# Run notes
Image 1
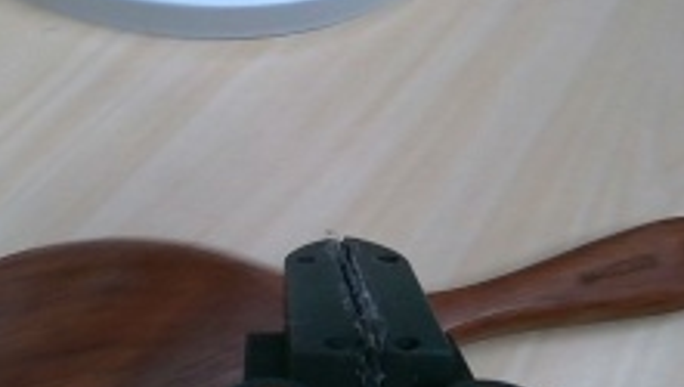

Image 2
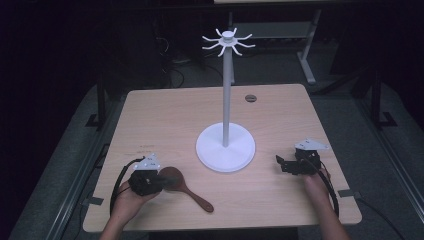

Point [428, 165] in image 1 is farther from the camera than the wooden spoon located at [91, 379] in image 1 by 6.3cm.
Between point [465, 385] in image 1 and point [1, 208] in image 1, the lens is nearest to point [465, 385] in image 1.
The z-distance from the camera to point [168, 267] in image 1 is 14.7cm.
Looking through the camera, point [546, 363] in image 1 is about 16.8cm away.
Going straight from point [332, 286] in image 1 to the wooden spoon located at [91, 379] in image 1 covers 6.8cm.
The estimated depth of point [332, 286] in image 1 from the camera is 9.3cm.
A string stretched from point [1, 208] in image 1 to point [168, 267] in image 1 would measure 4.6cm.
